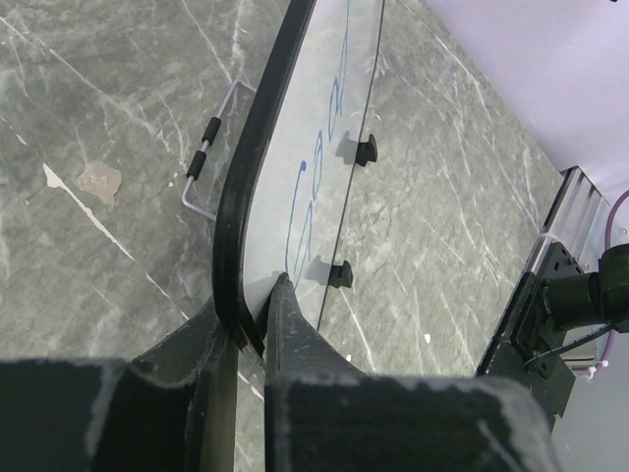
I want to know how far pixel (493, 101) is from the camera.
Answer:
Its depth is about 68.0 cm.
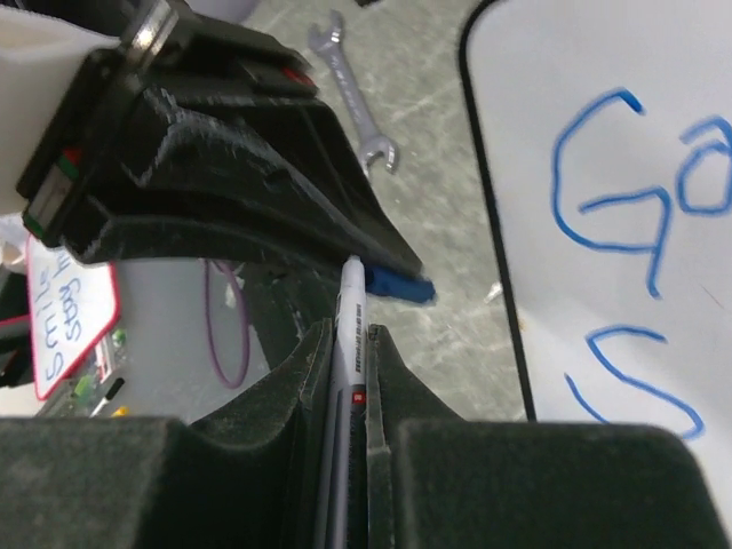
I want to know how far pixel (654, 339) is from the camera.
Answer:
Its depth is about 21.6 cm.
